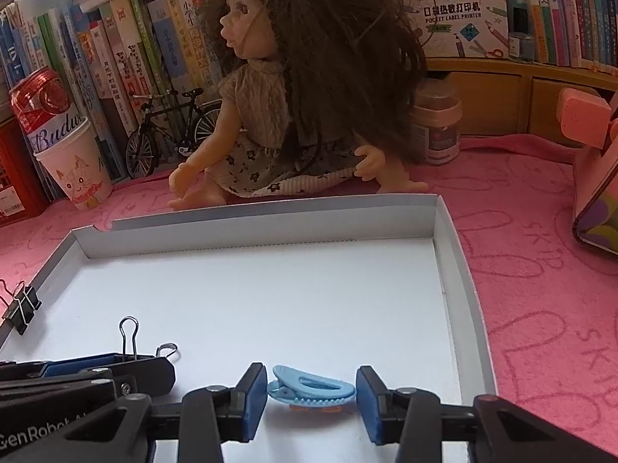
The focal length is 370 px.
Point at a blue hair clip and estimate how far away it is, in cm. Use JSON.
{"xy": [294, 387], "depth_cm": 16.0}
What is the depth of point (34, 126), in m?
0.294
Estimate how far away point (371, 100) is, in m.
0.244
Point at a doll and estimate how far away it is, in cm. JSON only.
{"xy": [324, 60], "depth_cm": 22.2}
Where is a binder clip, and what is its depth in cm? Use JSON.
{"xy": [23, 306], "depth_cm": 21.9}
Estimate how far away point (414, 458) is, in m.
0.064
